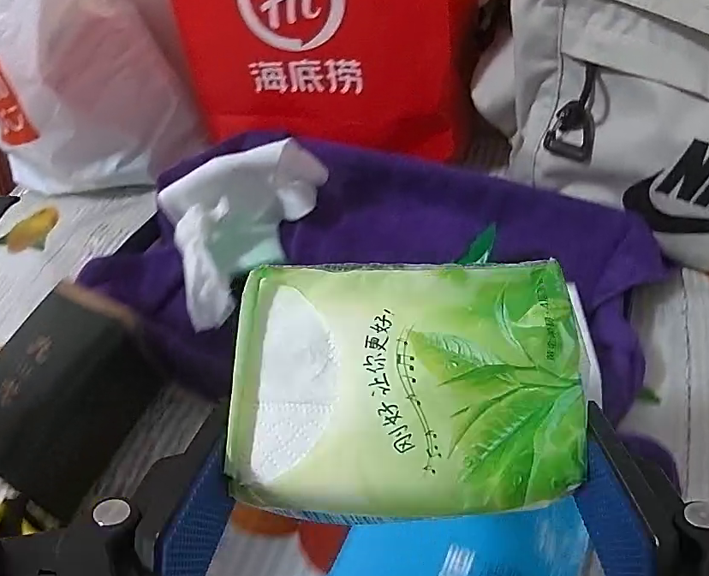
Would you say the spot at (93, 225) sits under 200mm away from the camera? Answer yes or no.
No

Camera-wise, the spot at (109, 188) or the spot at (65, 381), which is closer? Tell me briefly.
That's the spot at (65, 381).

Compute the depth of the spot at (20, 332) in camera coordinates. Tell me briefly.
Estimated at 271mm.

